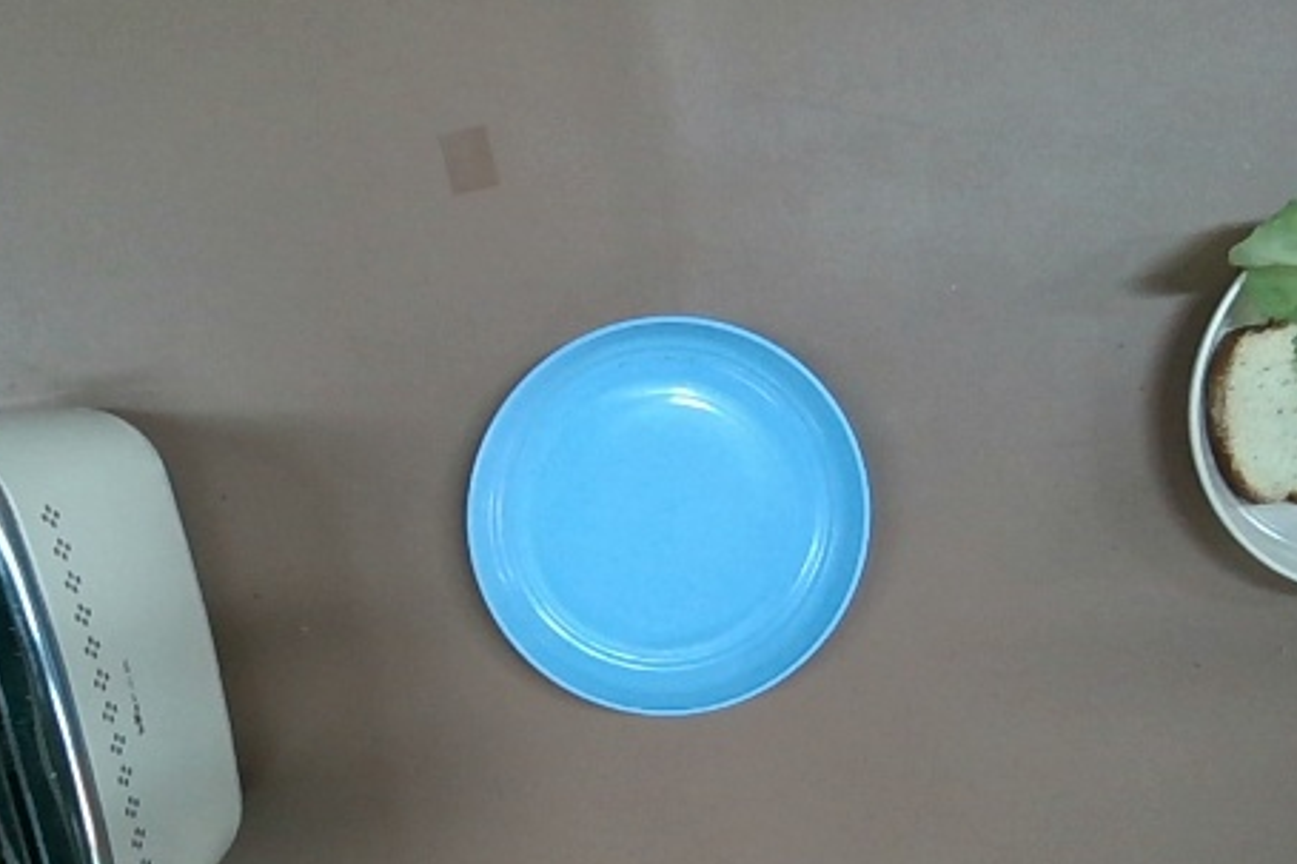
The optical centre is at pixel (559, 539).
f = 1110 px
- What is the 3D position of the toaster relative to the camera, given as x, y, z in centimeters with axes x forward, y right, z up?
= (44.3, -18.1, -3.0)
